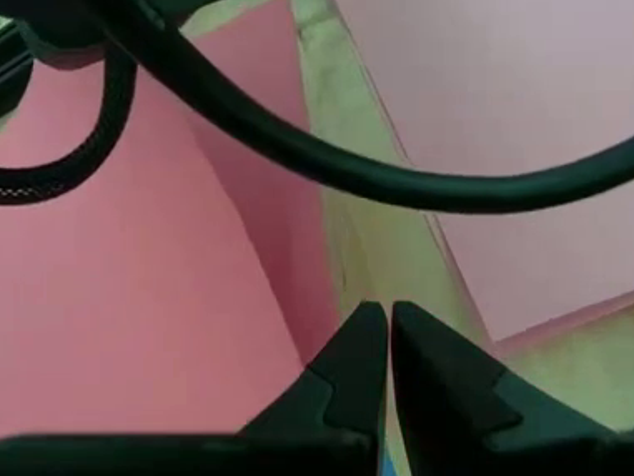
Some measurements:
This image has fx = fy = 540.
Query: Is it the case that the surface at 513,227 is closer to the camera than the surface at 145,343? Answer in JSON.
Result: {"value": true}
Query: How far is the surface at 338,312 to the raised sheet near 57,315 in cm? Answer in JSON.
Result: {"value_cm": 15.9}
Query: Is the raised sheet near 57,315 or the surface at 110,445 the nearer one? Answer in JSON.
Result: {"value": "surface at 110,445"}
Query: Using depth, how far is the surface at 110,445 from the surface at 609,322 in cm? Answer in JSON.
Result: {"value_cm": 16.4}
